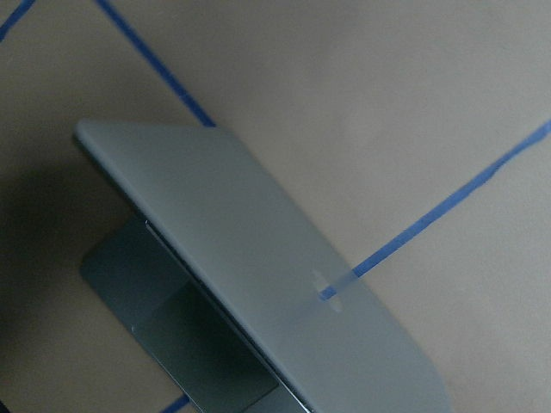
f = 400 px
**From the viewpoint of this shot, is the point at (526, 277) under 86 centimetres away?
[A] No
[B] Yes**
B

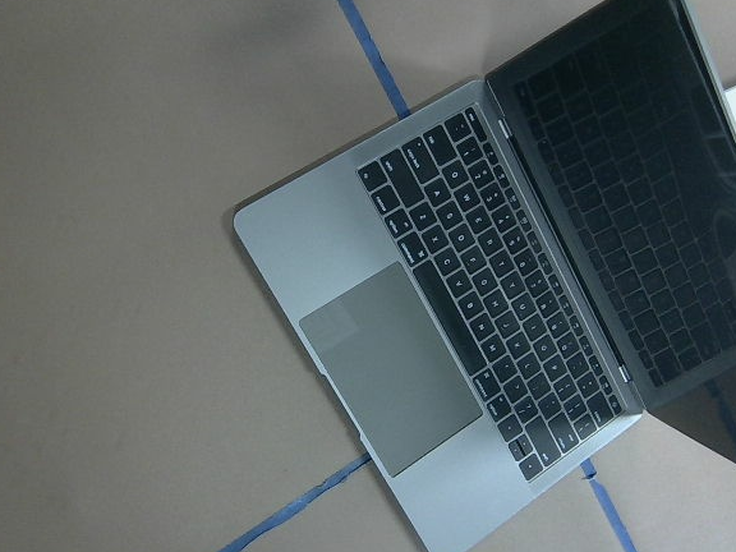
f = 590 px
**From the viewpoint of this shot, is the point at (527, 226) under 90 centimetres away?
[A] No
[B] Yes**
B

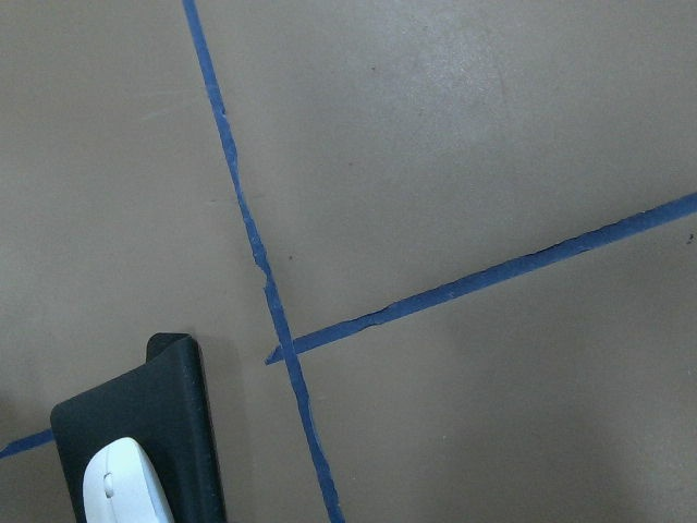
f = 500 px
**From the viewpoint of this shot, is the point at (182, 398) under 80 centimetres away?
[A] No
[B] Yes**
B

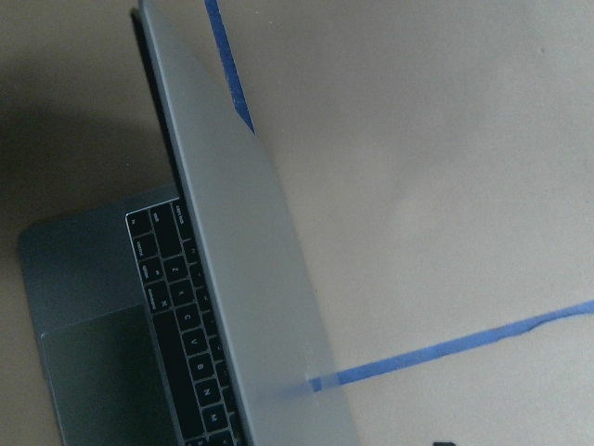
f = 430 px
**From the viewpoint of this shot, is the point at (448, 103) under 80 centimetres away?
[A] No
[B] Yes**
B

